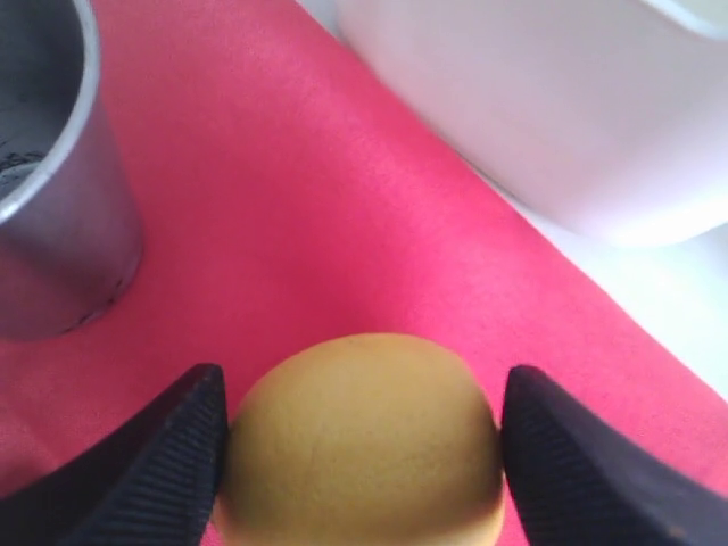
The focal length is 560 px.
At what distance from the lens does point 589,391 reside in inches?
6.35

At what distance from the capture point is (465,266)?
0.558 feet

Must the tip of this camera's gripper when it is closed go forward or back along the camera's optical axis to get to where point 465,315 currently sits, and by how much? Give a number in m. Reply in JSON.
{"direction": "forward", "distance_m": 0.046}

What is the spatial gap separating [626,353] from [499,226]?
5.2 centimetres

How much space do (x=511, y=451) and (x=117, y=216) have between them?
10.0 cm

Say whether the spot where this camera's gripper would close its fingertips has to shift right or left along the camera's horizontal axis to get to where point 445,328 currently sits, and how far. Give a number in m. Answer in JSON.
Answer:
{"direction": "right", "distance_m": 0.023}

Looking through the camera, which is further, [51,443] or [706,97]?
[51,443]

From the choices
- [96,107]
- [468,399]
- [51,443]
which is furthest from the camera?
[51,443]

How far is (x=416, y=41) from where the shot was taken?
0.516 ft

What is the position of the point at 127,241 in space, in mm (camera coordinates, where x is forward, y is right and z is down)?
(145, -60, -2)

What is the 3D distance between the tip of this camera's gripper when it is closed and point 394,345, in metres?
0.015

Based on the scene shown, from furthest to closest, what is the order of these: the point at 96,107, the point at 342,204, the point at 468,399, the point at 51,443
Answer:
the point at 342,204
the point at 51,443
the point at 468,399
the point at 96,107

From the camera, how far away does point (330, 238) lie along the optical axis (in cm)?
17.0

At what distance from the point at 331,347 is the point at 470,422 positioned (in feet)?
0.114

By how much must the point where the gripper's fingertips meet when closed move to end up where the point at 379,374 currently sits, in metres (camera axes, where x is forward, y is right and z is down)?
(-0.002, 0.002, -0.008)

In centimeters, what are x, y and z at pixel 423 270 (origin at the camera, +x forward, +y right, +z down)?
(16.9, 1.9, 0.6)

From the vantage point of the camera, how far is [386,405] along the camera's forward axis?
0.113 meters

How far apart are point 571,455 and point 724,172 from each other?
82 mm

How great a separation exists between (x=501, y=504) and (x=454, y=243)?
7.8cm

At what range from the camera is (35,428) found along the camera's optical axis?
0.146 metres

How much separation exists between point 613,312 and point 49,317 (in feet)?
0.506

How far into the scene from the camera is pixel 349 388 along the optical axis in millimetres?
116

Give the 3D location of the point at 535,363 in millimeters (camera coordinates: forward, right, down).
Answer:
(163, 50, 32)

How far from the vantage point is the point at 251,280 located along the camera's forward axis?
0.164m

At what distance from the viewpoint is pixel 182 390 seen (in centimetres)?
10.1

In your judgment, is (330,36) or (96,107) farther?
(330,36)

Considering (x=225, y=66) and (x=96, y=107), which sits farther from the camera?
(x=225, y=66)
